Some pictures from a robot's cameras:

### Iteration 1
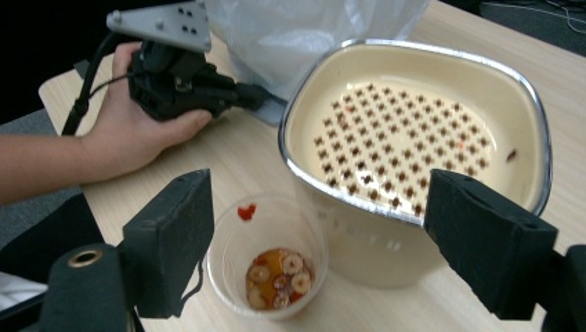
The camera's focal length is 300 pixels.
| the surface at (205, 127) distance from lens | 0.355 m |
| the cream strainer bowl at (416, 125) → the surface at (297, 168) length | 0.099 m |
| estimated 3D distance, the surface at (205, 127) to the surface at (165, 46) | 0.133 m |

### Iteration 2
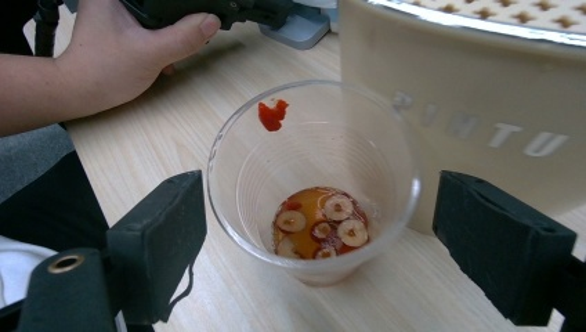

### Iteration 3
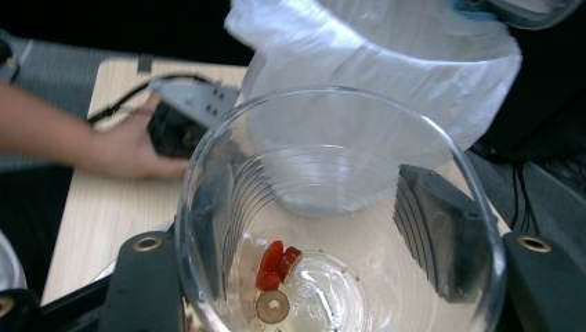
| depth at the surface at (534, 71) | 1.340 m |
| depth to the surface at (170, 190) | 0.366 m |
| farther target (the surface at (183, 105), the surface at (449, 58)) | the surface at (449, 58) |
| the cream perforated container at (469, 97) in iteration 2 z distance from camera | 0.090 m |
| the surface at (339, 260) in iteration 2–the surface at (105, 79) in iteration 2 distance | 0.215 m |
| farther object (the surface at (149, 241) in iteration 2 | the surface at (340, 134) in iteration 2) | the surface at (340, 134) in iteration 2 |
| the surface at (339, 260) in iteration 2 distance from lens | 0.089 m |
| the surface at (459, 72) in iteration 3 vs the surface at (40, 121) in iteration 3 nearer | the surface at (459, 72) in iteration 3 |
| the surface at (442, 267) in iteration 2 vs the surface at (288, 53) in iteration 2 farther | the surface at (288, 53) in iteration 2 |
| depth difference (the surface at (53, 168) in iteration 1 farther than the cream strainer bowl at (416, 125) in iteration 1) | 0.062 m |
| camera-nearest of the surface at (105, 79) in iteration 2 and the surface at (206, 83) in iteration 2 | the surface at (105, 79) in iteration 2 |
